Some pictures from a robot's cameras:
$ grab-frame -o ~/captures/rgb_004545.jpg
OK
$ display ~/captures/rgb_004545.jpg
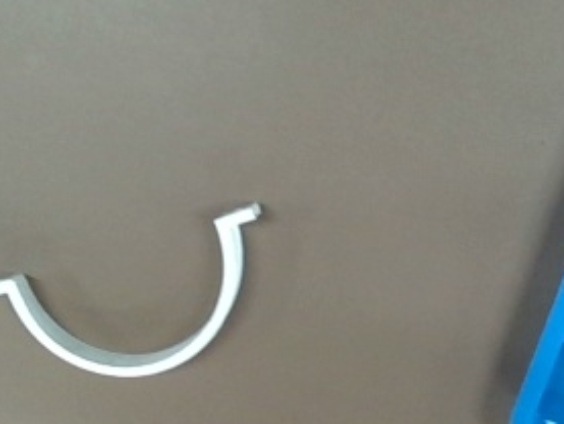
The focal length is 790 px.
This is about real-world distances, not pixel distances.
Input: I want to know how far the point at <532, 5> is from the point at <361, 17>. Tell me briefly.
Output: I get 106 millimeters.
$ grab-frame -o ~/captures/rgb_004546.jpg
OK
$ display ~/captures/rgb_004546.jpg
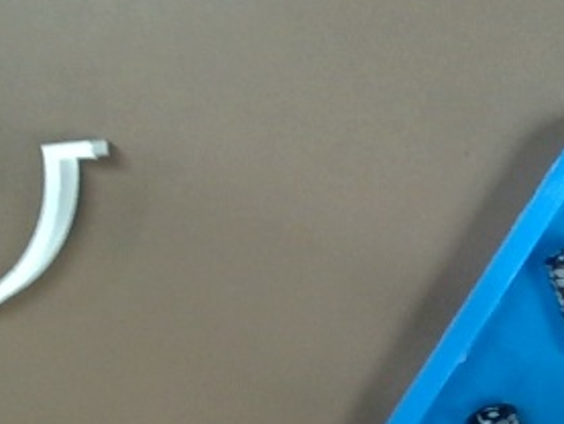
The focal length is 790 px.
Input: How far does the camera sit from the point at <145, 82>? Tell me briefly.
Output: Somewhere near 429 millimeters.
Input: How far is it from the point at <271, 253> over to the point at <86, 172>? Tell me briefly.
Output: Around 110 millimeters, point to point.
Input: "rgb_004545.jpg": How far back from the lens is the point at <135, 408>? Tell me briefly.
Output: The point at <135, 408> sits about 573 millimeters away.
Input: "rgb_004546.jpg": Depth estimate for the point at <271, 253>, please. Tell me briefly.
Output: 436 millimeters or so.
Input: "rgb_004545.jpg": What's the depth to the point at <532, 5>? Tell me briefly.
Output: Somewhere near 500 millimeters.
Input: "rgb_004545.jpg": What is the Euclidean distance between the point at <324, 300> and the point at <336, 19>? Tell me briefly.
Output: Roughly 185 millimeters.
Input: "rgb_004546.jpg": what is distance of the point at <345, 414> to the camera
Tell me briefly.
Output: It's roughly 446 millimeters from the lens.
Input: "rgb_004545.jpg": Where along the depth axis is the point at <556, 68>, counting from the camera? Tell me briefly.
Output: Approximately 505 millimeters.
